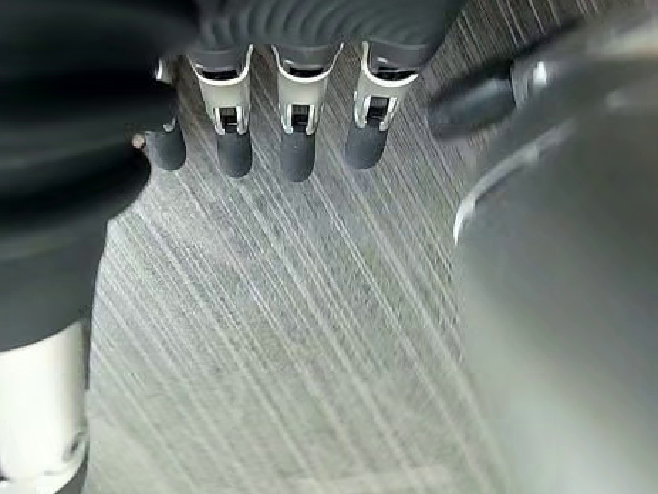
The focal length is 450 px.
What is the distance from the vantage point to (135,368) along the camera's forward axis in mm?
895

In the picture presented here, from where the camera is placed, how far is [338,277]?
723 mm

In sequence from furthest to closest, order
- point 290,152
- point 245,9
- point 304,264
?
point 304,264 → point 290,152 → point 245,9

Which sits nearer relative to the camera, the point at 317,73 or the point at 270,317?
the point at 317,73

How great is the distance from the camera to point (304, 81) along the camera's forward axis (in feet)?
0.487

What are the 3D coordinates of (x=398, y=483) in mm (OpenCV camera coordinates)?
(122, 430, 852)

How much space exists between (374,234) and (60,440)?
0.623 metres

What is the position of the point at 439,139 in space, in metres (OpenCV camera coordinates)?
(0.143, -0.141, 0.617)

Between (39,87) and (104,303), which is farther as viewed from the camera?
(104,303)

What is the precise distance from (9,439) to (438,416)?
2.592ft

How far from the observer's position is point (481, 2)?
548 millimetres

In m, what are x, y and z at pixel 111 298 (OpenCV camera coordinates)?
(-0.432, 0.105, 0.840)

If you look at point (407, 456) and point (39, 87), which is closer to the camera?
point (39, 87)

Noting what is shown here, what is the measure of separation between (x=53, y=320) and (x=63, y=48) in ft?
0.123

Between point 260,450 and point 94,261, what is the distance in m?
0.935

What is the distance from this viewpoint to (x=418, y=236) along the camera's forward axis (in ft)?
2.203

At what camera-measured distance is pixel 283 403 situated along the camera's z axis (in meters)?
0.844

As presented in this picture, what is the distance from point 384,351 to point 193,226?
37.9 centimetres

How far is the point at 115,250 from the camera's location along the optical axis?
0.794 m

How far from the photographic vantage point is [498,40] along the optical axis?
0.561 meters

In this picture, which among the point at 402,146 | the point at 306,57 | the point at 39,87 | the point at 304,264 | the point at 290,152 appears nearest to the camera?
the point at 39,87

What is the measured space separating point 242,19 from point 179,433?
1015 millimetres

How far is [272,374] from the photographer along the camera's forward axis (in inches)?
32.45
